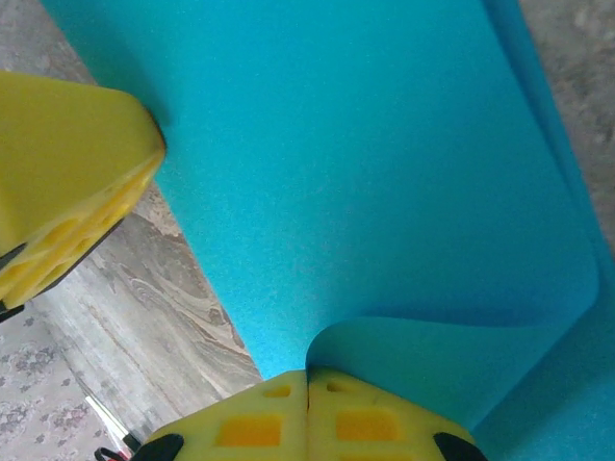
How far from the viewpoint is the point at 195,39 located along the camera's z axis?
7.6 centimetres

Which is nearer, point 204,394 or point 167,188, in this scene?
point 167,188

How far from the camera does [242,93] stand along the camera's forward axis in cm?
7.4

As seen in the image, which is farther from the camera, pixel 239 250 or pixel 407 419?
pixel 239 250

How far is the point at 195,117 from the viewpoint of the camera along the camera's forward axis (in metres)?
0.088

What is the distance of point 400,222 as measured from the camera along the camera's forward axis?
0.063 m

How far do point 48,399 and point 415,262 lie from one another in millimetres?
710

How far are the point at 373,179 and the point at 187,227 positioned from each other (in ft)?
0.227

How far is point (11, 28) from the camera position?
14.0cm

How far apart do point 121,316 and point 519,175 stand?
0.736 feet

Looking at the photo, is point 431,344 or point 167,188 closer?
point 431,344

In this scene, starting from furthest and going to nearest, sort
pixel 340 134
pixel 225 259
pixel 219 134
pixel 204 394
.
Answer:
pixel 204 394 → pixel 225 259 → pixel 219 134 → pixel 340 134

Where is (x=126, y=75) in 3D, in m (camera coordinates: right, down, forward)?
(-0.045, -0.038, 0.100)

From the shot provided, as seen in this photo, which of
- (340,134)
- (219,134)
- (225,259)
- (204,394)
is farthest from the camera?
(204,394)

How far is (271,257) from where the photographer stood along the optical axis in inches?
3.65

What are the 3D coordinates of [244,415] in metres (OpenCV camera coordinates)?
(-0.011, 0.032, 0.070)

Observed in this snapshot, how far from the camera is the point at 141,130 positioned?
0.304 ft

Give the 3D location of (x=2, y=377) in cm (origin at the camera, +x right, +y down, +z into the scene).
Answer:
(-41.9, 20.2, 54.7)

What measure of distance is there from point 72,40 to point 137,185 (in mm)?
47

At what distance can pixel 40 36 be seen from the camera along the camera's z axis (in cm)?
12.7

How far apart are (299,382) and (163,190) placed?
2.61 inches

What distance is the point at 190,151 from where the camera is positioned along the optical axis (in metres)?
0.095
